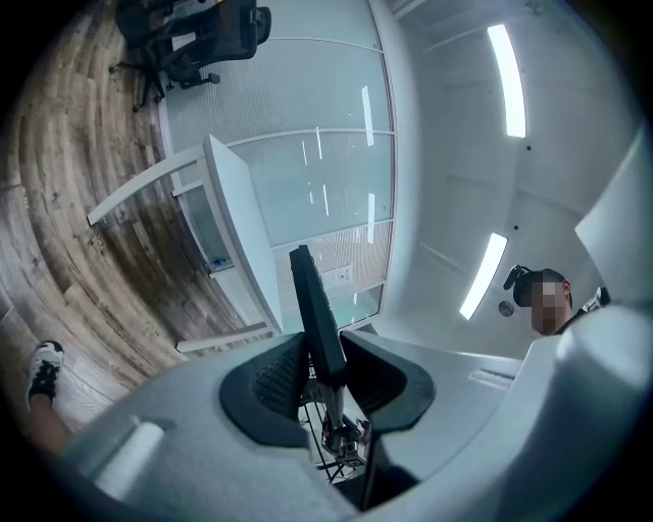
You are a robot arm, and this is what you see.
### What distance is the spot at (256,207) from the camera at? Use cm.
120.9

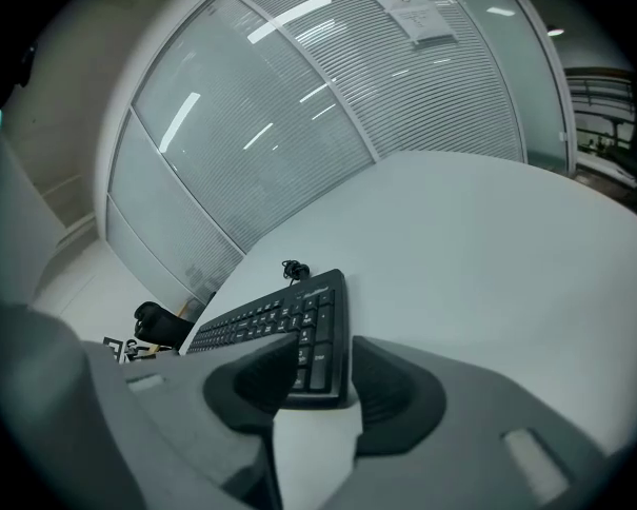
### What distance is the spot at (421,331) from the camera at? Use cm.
11.6

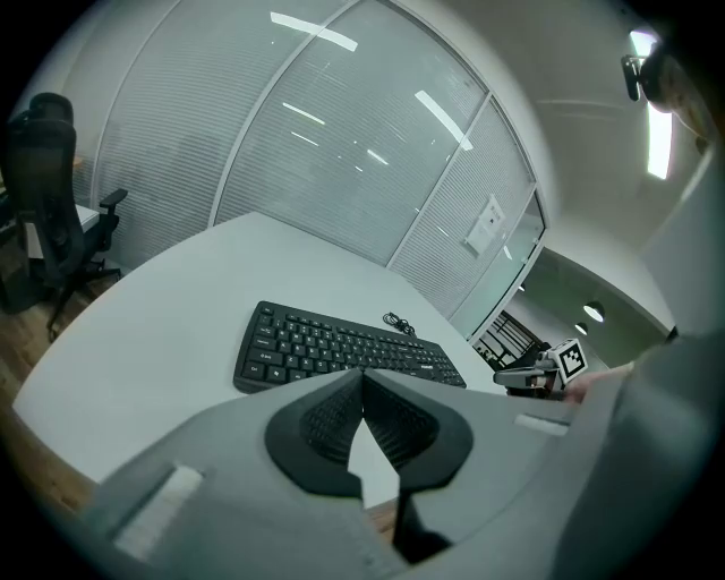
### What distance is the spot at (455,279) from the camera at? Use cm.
143.7

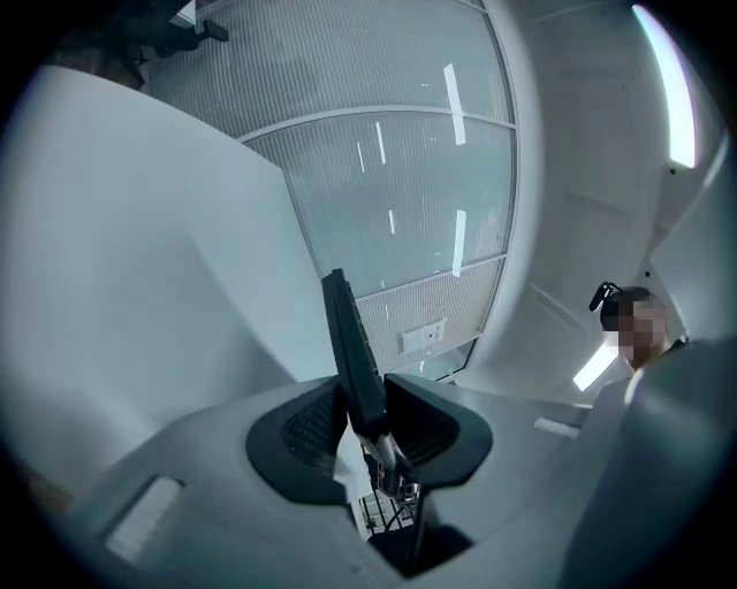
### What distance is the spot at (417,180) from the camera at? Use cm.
87.6

